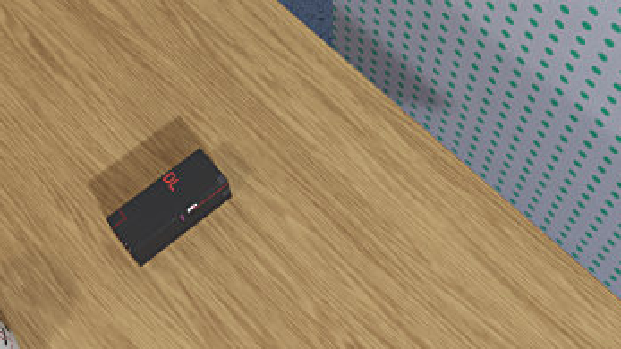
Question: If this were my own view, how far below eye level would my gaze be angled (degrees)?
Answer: 67

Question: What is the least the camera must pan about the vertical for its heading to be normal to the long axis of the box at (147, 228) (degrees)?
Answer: 40

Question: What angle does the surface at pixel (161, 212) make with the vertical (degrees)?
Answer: 89

